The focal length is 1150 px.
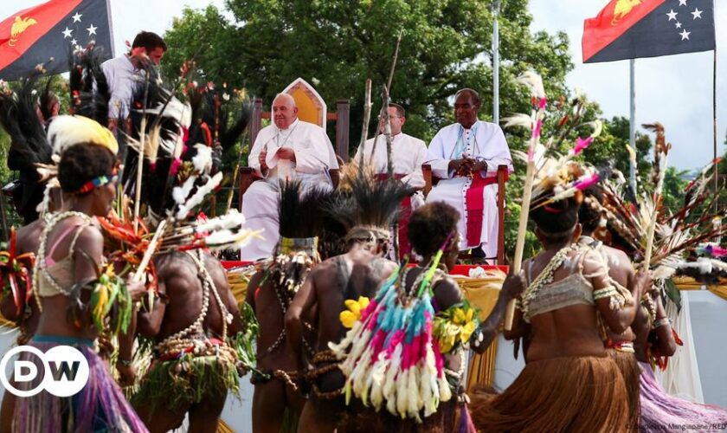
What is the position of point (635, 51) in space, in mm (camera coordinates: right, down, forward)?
(3794, -2298, 15984)

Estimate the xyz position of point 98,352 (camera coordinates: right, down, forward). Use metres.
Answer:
(-1.27, 0.65, 5.50)

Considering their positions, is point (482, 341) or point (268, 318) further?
point (268, 318)

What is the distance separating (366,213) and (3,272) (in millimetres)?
1881

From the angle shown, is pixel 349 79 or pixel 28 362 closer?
pixel 28 362

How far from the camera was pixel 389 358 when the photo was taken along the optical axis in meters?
5.34

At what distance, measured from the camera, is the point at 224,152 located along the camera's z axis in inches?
299

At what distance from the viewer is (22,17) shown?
1412cm

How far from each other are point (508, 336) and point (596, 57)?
1070 centimetres

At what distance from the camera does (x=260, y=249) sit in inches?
416

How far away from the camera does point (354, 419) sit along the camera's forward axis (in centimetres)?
561

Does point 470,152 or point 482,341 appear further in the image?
point 470,152

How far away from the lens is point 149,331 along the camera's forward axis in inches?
249

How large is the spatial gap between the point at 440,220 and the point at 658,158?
1.97 metres

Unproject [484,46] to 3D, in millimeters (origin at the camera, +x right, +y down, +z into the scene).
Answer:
(2994, -4218, 28438)

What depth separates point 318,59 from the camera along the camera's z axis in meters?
26.9

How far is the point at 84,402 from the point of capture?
529 cm

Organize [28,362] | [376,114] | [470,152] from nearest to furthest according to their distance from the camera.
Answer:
[28,362]
[470,152]
[376,114]

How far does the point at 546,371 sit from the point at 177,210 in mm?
2192

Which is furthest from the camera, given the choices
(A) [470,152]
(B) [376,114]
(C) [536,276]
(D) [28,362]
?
(B) [376,114]

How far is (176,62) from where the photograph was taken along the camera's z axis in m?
29.4

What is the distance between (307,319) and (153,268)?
860 millimetres

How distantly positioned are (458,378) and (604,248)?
1.43m
